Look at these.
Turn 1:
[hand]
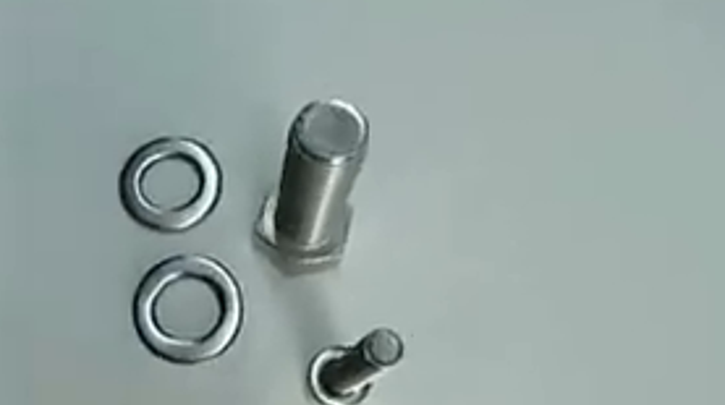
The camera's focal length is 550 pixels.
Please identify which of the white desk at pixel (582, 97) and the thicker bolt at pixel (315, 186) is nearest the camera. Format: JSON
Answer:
{"value": "thicker bolt"}
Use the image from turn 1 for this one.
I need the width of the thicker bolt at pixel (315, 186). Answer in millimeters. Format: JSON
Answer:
{"value_mm": 19}
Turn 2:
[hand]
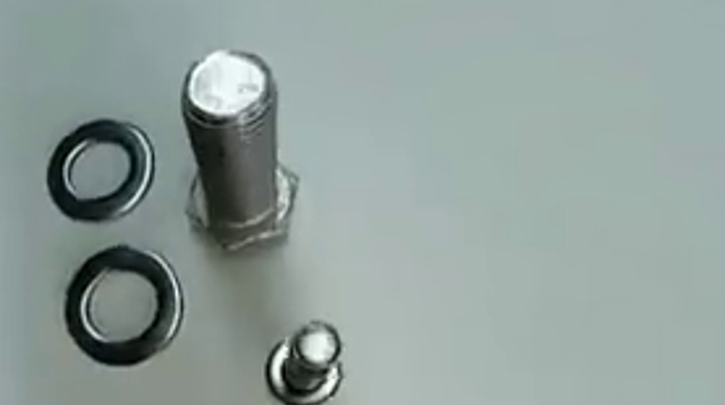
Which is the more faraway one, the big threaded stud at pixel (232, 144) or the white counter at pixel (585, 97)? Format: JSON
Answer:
{"value": "white counter"}
